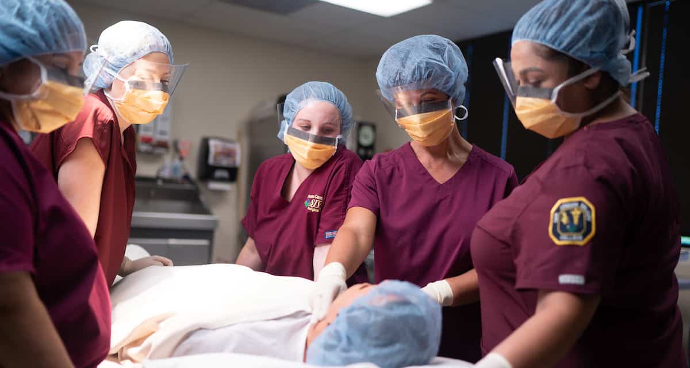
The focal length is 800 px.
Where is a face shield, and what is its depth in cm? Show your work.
Location: (544, 103)
Opposite edges: (499, 78), (589, 115)
Size in the image = sqrt((589 - 499)**2 + (115 - 78)**2) = 97 px
True size ~ 16.6 cm
Depth = focal length * true size / size in the image = 800 * 16.6 / 97 = 136.9 cm
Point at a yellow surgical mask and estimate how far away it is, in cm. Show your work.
Location: (552, 116)
Opposite edges: (517, 116), (618, 95)
Size in the image = sqrt((618 - 517)**2 + (116 - 95)**2) = 103 px
True size ~ 17.6 cm
Depth = focal length * true size / size in the image = 800 * 17.6 / 103 = 136.7 cm
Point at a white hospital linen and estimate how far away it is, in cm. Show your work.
Location: (195, 305)
Opposite edges: (112, 320), (313, 283)
Size in the image = sqrt((313 - 112)**2 + (320 - 283)**2) = 204 px
True size ~ 42.3 cm
Depth = focal length * true size / size in the image = 800 * 42.3 / 204 = 165.9 cm
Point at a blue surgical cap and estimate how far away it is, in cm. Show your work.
Location: (382, 329)
Opposite edges: (307, 350), (440, 313)
Size in the image = sqrt((440 - 307)**2 + (350 - 313)**2) = 138 px
True size ~ 23.2 cm
Depth = focal length * true size / size in the image = 800 * 23.2 / 138 = 134.5 cm
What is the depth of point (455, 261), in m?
1.737
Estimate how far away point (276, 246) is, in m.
2.128
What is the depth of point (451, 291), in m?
1.627
